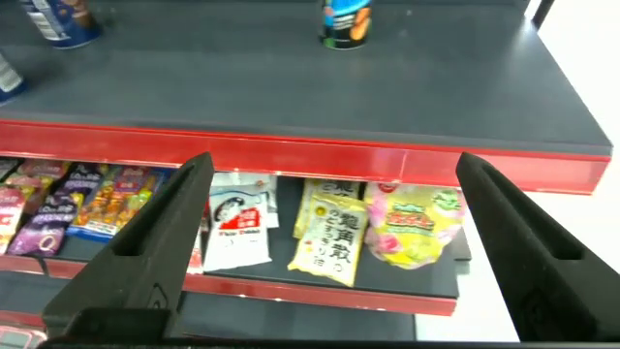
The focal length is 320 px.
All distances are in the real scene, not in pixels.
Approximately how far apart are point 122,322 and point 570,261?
0.10m

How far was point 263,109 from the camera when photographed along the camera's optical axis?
0.33 m

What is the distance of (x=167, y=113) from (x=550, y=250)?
33.9cm

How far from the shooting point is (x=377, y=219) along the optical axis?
60.0 cm

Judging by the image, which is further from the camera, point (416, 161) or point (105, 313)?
point (416, 161)

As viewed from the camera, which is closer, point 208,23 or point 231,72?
point 231,72

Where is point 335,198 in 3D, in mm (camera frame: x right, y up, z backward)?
(55, -50, -731)

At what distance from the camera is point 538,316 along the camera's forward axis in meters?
0.08

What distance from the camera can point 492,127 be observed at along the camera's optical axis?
307mm

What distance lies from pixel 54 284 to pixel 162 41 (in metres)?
1.04

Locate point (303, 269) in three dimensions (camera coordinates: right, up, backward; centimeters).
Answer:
(-1.6, -18.8, -64.6)

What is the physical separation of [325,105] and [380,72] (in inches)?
3.46

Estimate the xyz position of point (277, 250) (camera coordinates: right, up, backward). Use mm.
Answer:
(-72, -158, -685)

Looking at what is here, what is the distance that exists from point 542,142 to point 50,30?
58.2 cm

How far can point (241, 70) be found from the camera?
15.11 inches

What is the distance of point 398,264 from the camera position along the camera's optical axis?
0.65 metres

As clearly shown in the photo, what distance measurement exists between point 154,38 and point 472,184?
0.47 m

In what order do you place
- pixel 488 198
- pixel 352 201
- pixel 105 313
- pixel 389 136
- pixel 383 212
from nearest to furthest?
pixel 105 313 → pixel 488 198 → pixel 389 136 → pixel 383 212 → pixel 352 201

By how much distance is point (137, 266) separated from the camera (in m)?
0.08

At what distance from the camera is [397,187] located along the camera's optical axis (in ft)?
1.86

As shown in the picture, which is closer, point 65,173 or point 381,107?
point 381,107

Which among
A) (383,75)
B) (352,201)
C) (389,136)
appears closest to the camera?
(389,136)

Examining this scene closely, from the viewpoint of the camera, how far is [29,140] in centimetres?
34.1
